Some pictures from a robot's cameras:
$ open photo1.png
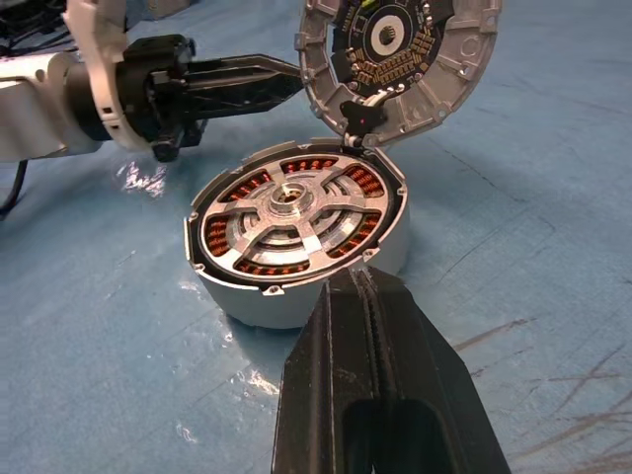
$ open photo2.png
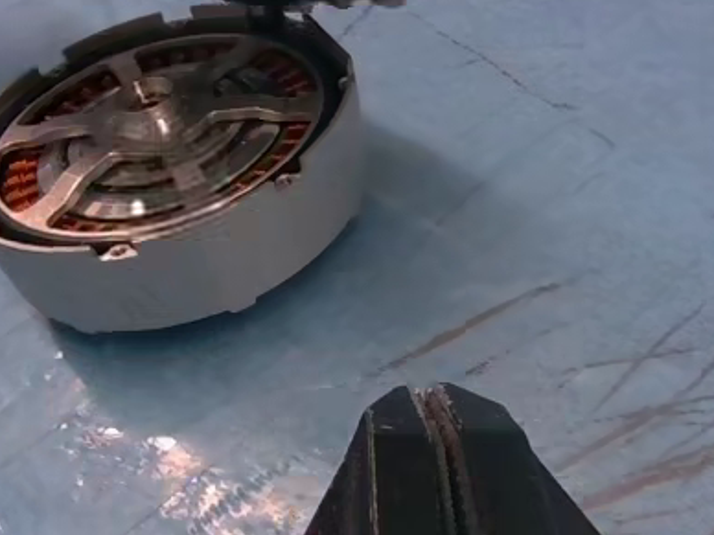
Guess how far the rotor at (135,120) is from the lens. 0.18 m.
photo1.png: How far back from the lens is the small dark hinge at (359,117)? 0.18 m.
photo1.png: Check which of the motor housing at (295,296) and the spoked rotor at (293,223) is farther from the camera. The spoked rotor.
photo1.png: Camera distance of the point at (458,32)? 0.15 m.
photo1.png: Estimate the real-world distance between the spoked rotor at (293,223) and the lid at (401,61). 0.08 m.
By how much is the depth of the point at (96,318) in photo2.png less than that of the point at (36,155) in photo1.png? 0.08 m.
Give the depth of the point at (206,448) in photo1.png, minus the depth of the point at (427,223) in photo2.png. -0.04 m.
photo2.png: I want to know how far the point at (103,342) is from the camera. 0.17 m.
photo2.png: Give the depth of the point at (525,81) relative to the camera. 0.21 m.
